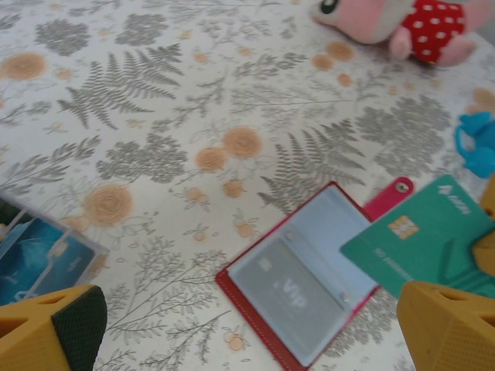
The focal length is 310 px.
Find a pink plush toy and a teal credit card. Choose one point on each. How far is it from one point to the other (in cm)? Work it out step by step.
Pink plush toy: pixel (427, 30), depth ≈ 39.3 cm
Teal credit card: pixel (423, 239), depth ≈ 13.1 cm
Gap in the image plane ≈ 27.7 cm
Depth gap = 39.3 − 13.1 = 26.2 cm
Straight-line distance = √(gap in the image plane² + depth gap²) = √(27.7² + 26.2²) = 38.1 cm
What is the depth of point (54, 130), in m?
0.301
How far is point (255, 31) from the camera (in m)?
0.413
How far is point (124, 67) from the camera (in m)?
0.350
